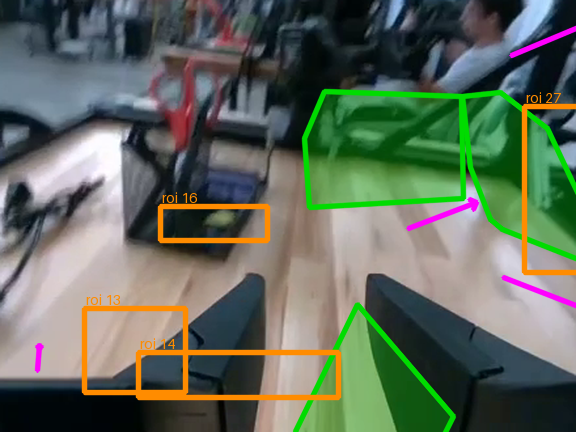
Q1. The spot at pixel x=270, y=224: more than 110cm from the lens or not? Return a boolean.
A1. false

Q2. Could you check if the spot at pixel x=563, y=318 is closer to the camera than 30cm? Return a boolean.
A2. false

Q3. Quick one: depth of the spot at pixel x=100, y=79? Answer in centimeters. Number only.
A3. 390

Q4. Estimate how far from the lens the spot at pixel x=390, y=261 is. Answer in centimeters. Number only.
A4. 43

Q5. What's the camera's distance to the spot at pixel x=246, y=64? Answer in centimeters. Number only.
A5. 163

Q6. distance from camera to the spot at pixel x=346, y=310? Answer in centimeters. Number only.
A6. 35

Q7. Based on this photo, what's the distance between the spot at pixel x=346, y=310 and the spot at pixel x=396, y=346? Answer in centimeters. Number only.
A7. 27

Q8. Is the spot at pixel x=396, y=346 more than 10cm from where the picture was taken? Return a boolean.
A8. false

